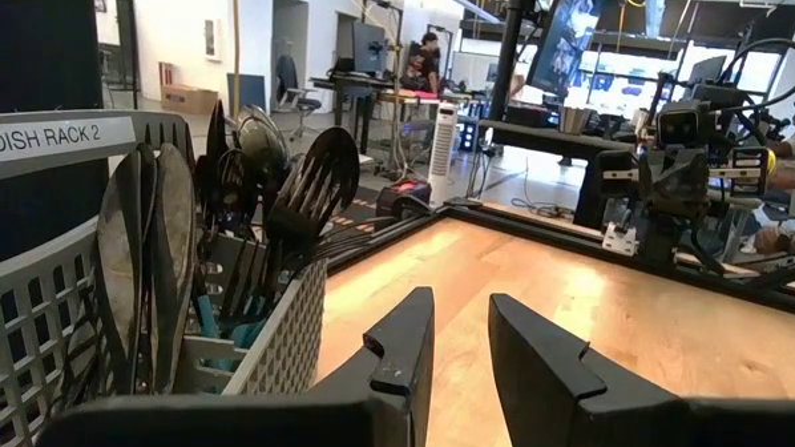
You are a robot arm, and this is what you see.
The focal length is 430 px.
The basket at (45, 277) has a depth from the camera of 0.168 meters.
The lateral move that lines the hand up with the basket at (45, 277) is 0.161 meters to the left.
